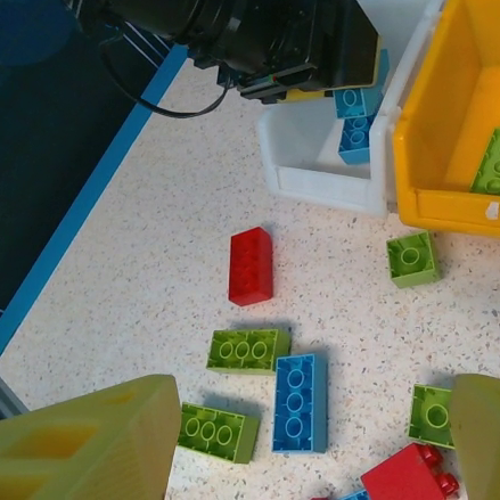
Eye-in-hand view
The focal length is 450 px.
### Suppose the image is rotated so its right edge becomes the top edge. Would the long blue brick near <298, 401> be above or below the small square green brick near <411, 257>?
below

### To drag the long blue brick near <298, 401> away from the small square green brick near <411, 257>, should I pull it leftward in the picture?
yes

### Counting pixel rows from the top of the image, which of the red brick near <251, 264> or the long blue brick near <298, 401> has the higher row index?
the long blue brick

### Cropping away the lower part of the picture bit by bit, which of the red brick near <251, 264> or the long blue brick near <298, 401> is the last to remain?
the red brick

